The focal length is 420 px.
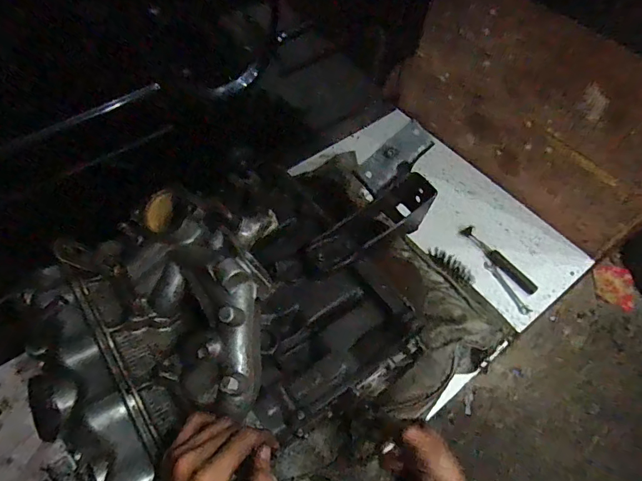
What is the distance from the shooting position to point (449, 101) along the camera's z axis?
3.007 feet

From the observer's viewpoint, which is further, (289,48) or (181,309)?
(289,48)

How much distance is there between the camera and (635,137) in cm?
67.2

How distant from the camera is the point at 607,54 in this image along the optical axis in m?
0.648

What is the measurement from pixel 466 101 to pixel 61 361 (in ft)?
2.792

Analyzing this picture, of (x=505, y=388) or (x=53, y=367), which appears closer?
(x=53, y=367)

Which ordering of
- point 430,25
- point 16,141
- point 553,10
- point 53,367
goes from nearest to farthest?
point 53,367 → point 16,141 → point 553,10 → point 430,25

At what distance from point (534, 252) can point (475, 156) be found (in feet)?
0.798

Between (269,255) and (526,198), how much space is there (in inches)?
23.84

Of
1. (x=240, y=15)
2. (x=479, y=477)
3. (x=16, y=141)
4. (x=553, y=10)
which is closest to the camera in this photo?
(x=16, y=141)

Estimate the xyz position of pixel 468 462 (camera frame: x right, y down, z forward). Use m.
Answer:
(0.426, 0.647, 1.224)

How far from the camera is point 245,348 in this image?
398 mm

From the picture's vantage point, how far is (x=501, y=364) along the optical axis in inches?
53.60

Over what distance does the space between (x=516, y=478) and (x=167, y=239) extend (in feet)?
4.028

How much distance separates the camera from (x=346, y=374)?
0.485m

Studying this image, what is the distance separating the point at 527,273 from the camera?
2.724ft

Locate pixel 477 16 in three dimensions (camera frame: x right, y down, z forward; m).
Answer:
(0.287, -0.412, 0.776)

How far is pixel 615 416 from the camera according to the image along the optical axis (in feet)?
4.379

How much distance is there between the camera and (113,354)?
1.367 ft

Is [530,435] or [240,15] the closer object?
[240,15]

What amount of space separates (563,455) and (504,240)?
2.708 ft

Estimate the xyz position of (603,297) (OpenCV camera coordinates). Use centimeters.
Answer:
(103.1, 20.7, 156.1)

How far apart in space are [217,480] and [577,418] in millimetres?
1369
